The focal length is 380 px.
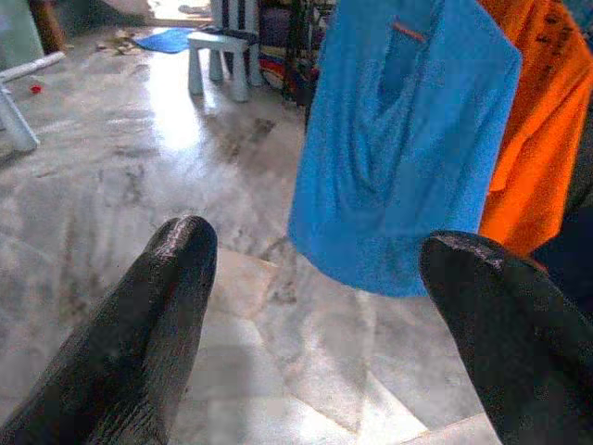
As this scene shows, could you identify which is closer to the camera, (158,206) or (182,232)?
(182,232)

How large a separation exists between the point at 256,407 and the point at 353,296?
382mm

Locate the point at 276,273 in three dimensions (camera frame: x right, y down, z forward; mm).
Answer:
(-74, 147, 1071)

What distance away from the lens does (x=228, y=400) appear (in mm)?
812

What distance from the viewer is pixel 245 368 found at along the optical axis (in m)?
0.861

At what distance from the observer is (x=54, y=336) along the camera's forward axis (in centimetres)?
87.6

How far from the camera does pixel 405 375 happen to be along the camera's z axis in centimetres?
88.1

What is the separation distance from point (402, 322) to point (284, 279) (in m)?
0.332

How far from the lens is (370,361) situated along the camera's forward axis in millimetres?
897

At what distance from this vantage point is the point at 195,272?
0.263 ft

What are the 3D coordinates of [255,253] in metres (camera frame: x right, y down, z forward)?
(-0.140, 0.097, 1.120)

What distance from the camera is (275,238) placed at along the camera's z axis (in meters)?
1.174

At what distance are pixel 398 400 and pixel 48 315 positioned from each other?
84.9cm

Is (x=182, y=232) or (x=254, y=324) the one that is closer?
(x=182, y=232)

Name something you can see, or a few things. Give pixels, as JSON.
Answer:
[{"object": "blue shirt", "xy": [397, 147]}]

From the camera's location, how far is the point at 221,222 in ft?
3.974

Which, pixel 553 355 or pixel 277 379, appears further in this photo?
pixel 277 379

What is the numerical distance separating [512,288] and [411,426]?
866 mm
